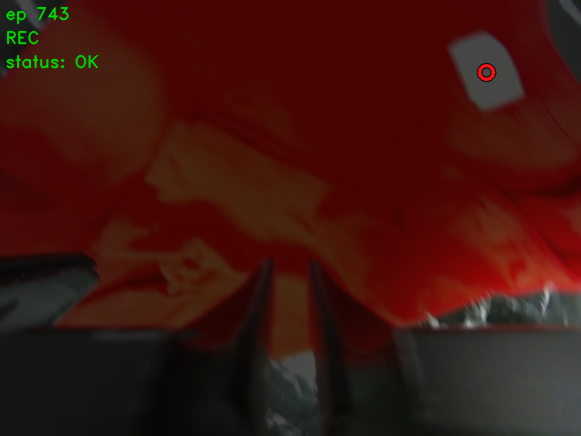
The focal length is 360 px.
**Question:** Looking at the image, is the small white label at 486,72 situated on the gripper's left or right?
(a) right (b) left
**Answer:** (a) right

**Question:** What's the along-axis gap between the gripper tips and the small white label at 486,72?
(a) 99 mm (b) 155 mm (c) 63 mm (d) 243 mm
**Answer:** (c) 63 mm

